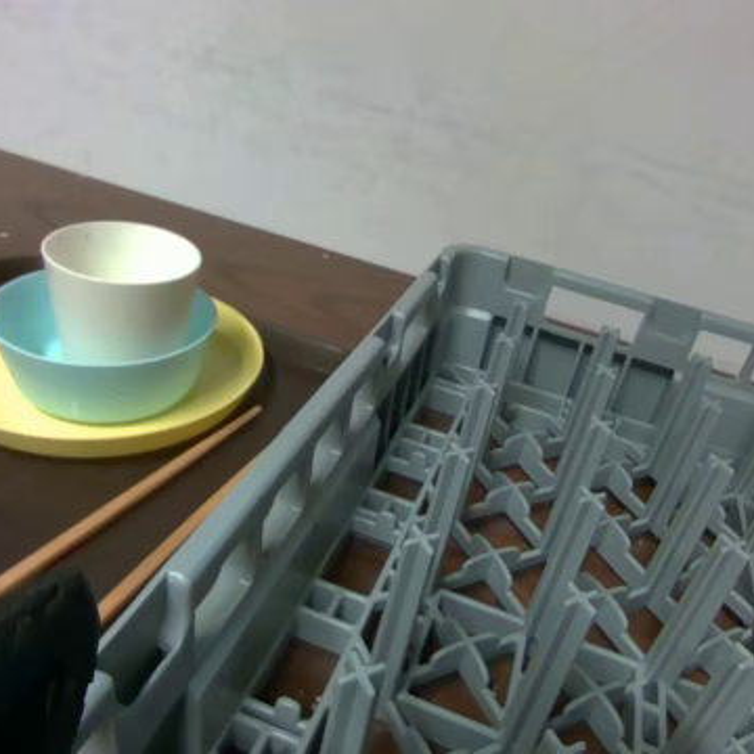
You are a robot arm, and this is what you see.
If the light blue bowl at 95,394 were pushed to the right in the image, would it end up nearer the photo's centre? yes
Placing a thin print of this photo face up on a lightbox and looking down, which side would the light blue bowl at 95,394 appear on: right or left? left
